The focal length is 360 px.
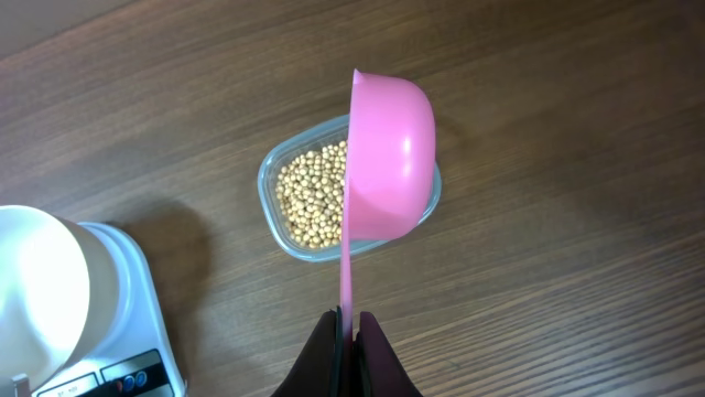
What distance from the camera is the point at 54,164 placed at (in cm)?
43.8

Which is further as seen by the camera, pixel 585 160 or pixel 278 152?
pixel 585 160

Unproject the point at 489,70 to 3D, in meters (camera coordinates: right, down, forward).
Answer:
(0.159, -0.145, 0.402)

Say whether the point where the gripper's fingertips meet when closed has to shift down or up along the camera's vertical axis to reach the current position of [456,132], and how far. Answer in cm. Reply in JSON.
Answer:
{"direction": "up", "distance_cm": 10.6}

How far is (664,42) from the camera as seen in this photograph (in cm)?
38.8

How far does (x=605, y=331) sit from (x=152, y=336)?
0.458m

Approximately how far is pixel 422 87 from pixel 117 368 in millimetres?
446

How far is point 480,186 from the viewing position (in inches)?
15.04

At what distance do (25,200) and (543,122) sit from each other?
616mm

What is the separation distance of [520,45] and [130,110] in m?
0.472

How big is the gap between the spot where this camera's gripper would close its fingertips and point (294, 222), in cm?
24.8

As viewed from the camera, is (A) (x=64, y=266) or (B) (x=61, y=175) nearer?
(A) (x=64, y=266)

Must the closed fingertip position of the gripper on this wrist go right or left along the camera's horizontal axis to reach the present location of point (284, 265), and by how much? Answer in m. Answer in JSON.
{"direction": "left", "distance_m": 0.070}

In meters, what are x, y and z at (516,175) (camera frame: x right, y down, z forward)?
(0.179, -0.023, 0.380)

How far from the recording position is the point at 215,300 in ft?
1.282

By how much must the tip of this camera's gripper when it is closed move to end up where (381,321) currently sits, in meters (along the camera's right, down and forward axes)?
(0.034, 0.093, 0.276)

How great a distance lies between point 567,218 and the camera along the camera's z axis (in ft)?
1.207

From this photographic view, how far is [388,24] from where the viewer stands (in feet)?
1.390

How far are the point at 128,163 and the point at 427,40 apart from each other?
38.6cm

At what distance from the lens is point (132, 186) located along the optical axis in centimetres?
42.2

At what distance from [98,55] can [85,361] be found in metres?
0.369

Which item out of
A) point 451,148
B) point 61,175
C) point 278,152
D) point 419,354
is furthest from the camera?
point 61,175

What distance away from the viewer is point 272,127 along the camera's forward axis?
41.7cm

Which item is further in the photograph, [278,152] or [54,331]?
[54,331]

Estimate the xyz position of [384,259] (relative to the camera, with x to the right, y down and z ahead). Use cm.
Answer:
(3.8, 6.6, 38.0)

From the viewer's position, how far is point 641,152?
37.1 cm

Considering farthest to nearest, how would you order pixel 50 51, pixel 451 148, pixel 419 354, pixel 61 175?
pixel 50 51 > pixel 61 175 > pixel 451 148 > pixel 419 354
